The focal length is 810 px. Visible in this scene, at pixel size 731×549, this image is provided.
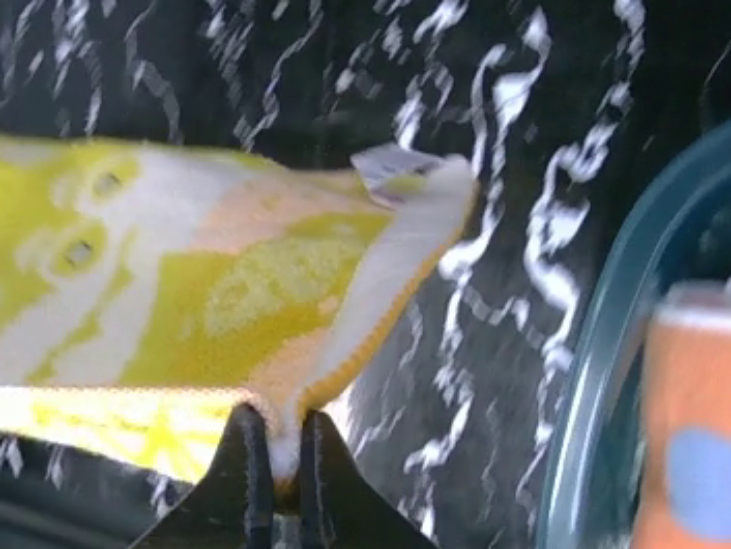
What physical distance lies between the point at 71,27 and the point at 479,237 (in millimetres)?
254

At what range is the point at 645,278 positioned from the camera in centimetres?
29.5

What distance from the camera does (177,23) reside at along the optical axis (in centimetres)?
42.3

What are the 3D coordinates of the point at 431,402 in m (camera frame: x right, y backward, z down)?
(0.032, -0.406, 0.064)

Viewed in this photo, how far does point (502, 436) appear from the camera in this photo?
397mm

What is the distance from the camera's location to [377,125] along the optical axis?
15.56 inches

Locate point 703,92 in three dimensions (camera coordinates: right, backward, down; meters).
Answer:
(0.138, -0.348, -0.074)

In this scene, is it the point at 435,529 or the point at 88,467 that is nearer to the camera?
the point at 435,529

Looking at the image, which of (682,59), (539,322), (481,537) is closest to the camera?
(682,59)

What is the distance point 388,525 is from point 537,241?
0.301 meters

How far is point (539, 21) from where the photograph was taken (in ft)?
1.197

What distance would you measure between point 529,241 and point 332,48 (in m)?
0.131

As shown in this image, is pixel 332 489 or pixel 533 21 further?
pixel 533 21

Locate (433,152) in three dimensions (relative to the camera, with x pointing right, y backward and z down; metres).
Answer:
(0.031, -0.388, -0.057)

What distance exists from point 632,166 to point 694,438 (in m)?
0.118

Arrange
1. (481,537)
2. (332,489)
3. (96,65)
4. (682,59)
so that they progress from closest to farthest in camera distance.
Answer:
(332,489) → (682,59) → (481,537) → (96,65)

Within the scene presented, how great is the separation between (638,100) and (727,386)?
0.417 ft

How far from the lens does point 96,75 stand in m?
0.443

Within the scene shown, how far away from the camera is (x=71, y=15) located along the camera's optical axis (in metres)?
0.443

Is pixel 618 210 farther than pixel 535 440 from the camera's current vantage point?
No

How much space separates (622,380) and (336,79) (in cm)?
19.2

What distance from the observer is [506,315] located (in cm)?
38.8

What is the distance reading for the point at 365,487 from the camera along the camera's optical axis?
4.04 inches
